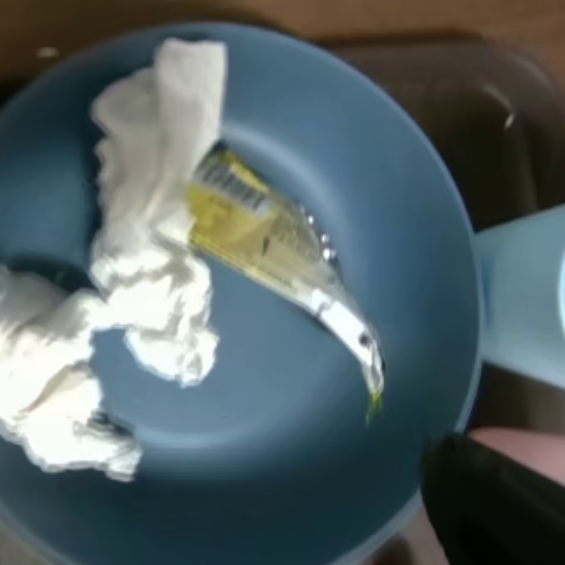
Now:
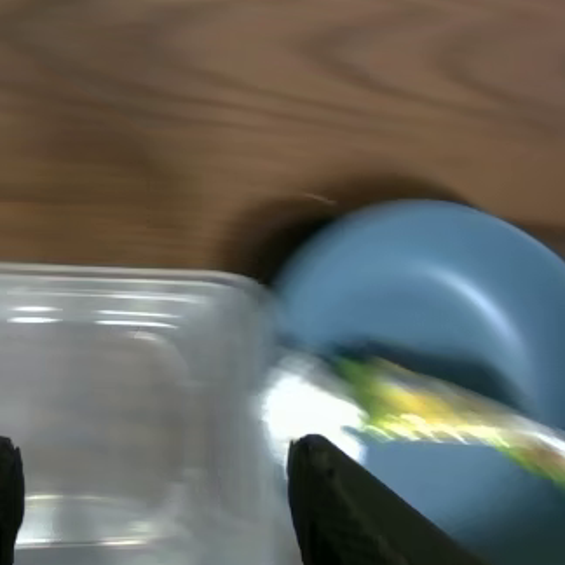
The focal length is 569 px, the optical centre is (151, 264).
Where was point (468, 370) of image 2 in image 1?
hidden
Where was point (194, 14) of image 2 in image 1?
out of view
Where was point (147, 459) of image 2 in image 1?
out of view
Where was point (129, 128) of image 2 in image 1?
out of view
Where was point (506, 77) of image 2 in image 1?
out of view
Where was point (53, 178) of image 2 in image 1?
out of view
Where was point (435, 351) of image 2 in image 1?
hidden
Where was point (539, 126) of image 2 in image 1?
out of view
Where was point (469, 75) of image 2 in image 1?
out of view
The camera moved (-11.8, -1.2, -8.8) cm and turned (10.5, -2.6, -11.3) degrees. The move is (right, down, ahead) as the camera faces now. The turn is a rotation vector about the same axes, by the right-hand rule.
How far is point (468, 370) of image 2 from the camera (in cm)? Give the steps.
Match in image 1: hidden, so can't triangulate
Depth ≈ 32.9 cm
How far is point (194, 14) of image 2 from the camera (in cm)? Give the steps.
Match in image 1: out of view, so can't triangulate
Depth ≈ 35.7 cm
